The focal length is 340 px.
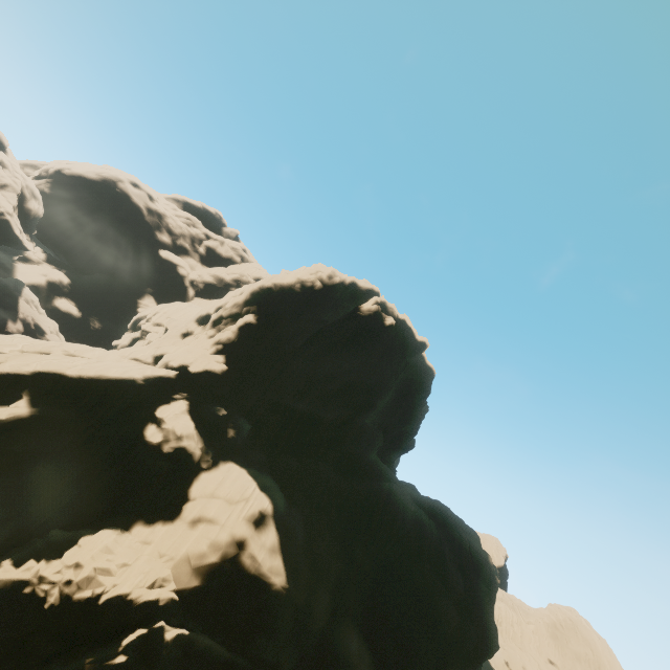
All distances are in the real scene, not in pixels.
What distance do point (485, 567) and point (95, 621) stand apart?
120 ft

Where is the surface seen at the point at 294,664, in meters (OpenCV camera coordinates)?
(-2.90, 23.68, 24.09)

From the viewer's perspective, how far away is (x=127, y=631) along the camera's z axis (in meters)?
18.4

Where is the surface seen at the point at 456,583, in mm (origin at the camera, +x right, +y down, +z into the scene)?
(12401, 25281, 34062)

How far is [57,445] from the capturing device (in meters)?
22.1

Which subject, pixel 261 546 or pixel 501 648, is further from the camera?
pixel 501 648

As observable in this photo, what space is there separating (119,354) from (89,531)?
1636 cm

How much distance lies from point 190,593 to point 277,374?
65.4ft

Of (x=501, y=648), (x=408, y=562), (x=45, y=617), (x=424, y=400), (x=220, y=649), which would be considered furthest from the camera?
(x=501, y=648)

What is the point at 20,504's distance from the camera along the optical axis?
20.3 m

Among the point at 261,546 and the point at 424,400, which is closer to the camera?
the point at 261,546

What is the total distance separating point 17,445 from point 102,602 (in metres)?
10.6

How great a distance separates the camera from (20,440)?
20766 mm

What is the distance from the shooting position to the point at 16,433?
820 inches

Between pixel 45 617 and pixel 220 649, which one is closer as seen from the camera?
pixel 45 617

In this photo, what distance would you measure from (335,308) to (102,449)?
81.4 ft

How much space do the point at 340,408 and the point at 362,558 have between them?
1499 centimetres

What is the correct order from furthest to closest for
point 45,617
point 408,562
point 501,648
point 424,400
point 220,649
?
point 501,648
point 424,400
point 408,562
point 220,649
point 45,617

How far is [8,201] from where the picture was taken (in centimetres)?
6116

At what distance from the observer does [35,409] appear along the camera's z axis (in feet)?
71.1

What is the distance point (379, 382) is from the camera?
3984cm

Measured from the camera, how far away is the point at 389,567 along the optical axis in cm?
3484

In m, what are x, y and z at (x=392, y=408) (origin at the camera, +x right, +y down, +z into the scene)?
(7.96, 10.30, 46.75)
